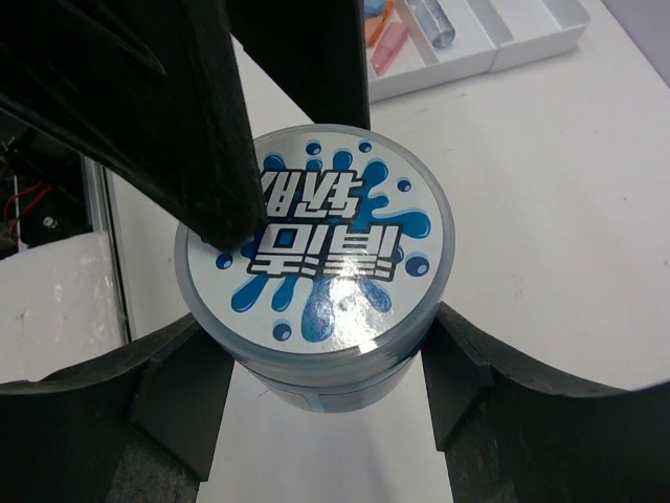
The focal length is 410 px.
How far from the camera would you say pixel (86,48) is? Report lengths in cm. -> 7.2 cm.
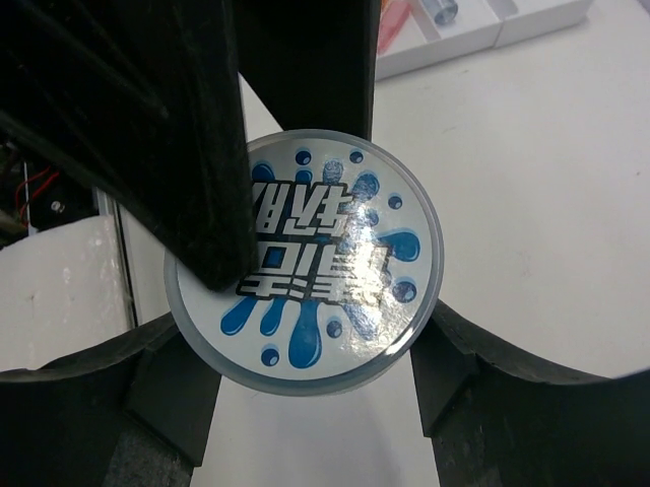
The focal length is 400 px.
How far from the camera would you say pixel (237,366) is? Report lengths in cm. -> 8.0 cm.
